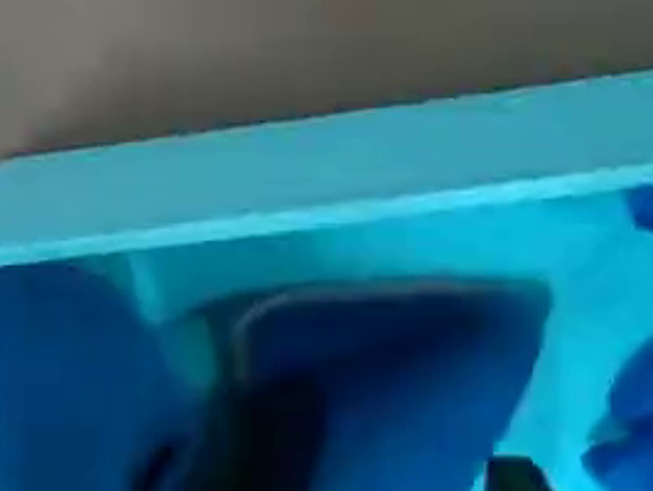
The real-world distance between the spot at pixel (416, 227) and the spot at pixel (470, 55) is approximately 2.0 inches.
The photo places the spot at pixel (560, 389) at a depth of 11.3 inches.
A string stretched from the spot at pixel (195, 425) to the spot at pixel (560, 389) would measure 4.2 inches.
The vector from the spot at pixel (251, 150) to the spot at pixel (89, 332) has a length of 2.2 inches.
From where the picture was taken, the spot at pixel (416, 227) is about 10.6 inches away.
